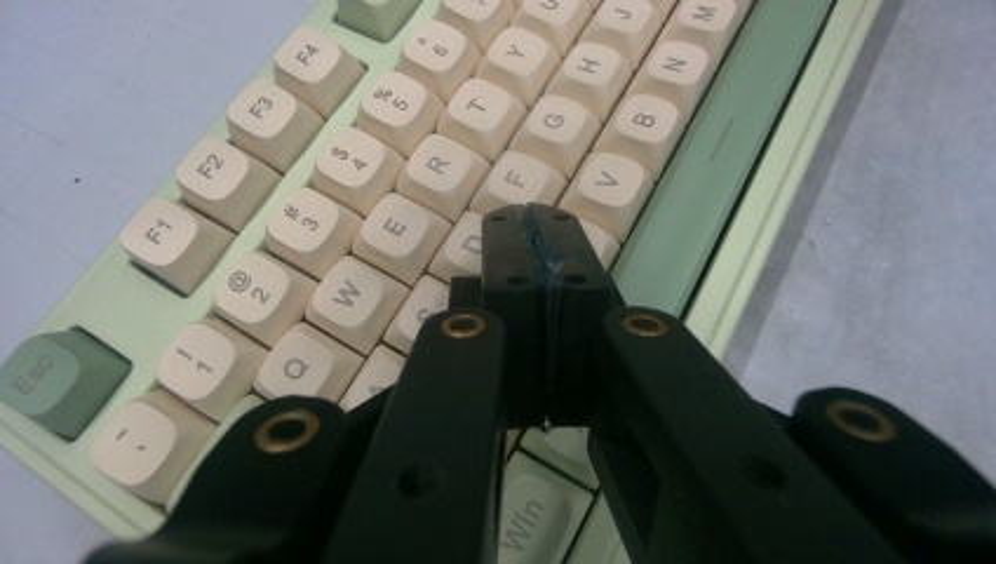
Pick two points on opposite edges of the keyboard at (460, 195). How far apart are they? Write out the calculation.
Actual span: about 20.8 cm
Edge pixels: (41, 327), (843, 76)
Apparent span = sqrt((843 - 41)^2 + (327 - 76)^2) = 840 px
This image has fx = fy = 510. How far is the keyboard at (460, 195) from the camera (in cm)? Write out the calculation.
Distance from the camera = focal length * actual span / apparent span = 510 * 20.8 / 840 = 12.6 cm
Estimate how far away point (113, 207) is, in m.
0.169
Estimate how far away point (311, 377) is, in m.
0.106
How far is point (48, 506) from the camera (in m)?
0.135
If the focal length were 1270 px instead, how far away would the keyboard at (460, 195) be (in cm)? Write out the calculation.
Distance from the camera = focal length * actual span / apparent span = 1270 * 20.8 / 840 = 31.4 cm
